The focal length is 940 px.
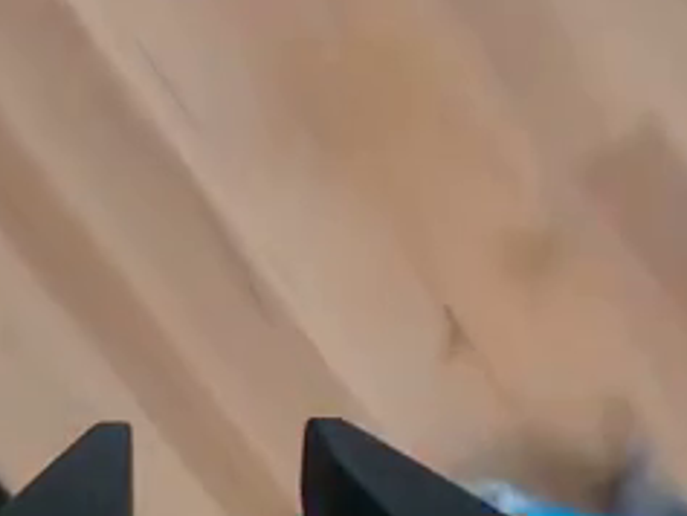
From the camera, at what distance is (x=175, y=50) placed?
327 millimetres

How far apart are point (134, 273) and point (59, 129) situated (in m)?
0.06

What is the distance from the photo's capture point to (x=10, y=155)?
13.24 inches

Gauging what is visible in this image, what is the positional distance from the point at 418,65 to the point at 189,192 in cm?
8.9

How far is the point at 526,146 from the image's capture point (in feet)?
1.09

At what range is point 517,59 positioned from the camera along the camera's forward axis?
12.79 inches

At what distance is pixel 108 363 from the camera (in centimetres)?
35.2

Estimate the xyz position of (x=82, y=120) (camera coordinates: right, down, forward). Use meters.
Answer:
(-0.094, -0.050, 0.333)

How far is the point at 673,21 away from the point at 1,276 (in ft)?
0.80

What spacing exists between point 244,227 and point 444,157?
0.07m

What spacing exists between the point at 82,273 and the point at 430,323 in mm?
128

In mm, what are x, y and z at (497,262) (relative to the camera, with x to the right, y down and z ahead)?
(50, 2, 339)

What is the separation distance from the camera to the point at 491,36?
324mm

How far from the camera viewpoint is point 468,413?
0.35m

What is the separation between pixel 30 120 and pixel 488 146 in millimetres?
160

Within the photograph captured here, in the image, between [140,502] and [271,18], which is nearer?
[271,18]

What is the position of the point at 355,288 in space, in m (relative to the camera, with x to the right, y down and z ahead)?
(0.003, 0.011, 0.343)

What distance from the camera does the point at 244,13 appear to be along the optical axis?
0.32 meters

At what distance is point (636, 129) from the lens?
0.33 meters
